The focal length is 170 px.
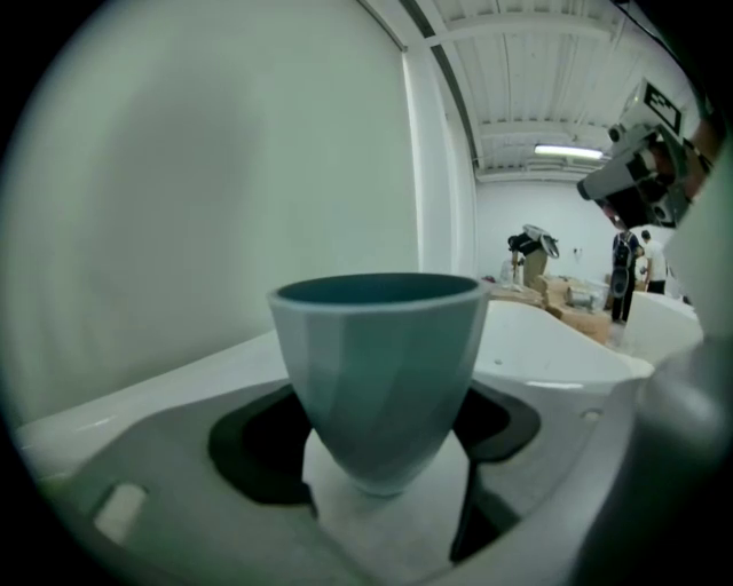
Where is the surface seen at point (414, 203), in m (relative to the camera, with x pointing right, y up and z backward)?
(0.240, 0.491, -0.883)

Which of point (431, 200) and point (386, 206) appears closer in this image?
point (386, 206)

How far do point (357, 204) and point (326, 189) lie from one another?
0.135 m

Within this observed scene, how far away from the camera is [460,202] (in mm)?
1799

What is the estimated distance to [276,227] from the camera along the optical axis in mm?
379

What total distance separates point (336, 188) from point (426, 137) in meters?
0.875

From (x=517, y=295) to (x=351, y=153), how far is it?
6.006 ft

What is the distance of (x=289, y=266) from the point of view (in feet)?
1.393

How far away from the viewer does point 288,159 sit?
13.96 inches

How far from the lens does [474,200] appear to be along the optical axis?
8.206 ft

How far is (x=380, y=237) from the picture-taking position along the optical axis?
0.691 meters

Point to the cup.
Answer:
[378,366]

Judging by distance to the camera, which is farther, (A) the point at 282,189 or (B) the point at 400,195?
(B) the point at 400,195

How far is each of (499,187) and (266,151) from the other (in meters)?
4.915

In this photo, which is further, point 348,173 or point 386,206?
point 386,206

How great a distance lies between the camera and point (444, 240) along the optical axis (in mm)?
955

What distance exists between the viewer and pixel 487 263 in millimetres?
3677

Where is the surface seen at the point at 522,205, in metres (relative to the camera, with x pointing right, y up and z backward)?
(3.569, 2.027, -3.022)
